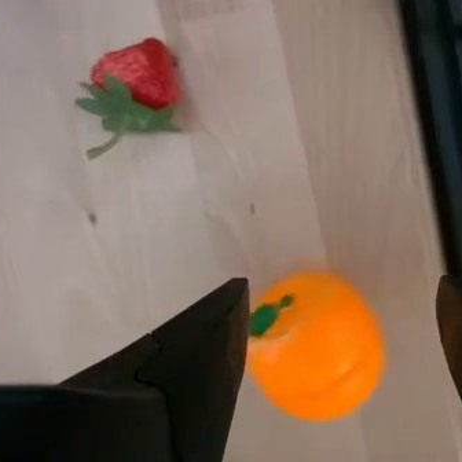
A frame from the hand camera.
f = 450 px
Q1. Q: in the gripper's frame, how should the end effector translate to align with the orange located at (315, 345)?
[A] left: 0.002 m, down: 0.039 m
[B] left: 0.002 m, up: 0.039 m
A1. [A] left: 0.002 m, down: 0.039 m

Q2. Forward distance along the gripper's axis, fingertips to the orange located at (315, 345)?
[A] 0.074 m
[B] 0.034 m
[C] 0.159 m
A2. [B] 0.034 m

